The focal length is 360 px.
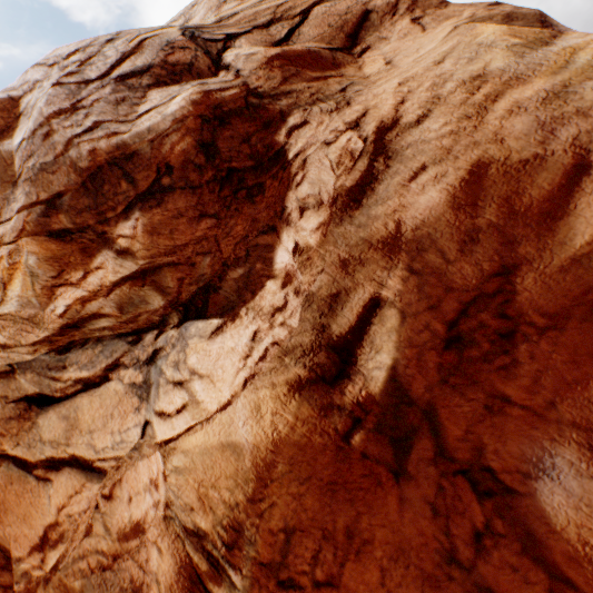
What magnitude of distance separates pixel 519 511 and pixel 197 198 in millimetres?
8195

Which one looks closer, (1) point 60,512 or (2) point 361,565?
(2) point 361,565

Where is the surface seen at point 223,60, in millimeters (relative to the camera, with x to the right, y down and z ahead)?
(-2056, -6623, 9803)

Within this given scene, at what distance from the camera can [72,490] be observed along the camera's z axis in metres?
7.03

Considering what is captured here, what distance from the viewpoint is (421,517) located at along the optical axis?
5328 mm

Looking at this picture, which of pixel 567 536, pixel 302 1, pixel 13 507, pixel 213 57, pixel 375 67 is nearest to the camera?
pixel 567 536

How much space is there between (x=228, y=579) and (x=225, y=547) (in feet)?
1.27

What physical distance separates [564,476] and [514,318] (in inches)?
89.9

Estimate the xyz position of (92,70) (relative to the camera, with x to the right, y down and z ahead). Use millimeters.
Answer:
(-5908, -6565, 10151)

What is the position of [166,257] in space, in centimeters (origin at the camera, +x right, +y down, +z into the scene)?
(-301, -91, 820)

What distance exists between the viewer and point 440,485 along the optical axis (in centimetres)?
547

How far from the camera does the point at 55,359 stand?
8.25 metres

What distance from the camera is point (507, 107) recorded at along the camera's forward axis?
18.7ft

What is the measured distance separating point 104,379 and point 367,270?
5.94 metres

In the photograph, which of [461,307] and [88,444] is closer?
[461,307]

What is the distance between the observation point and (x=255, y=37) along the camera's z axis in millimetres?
10536

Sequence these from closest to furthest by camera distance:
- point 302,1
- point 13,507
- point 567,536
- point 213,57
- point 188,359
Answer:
point 567,536 < point 188,359 < point 13,507 < point 213,57 < point 302,1

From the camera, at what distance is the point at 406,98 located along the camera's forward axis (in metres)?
6.89

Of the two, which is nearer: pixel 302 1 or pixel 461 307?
pixel 461 307

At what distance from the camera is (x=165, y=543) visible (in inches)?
228

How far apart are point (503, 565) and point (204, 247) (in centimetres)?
750

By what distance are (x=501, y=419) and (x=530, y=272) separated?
2.27 metres

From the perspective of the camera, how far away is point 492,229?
17.8 ft
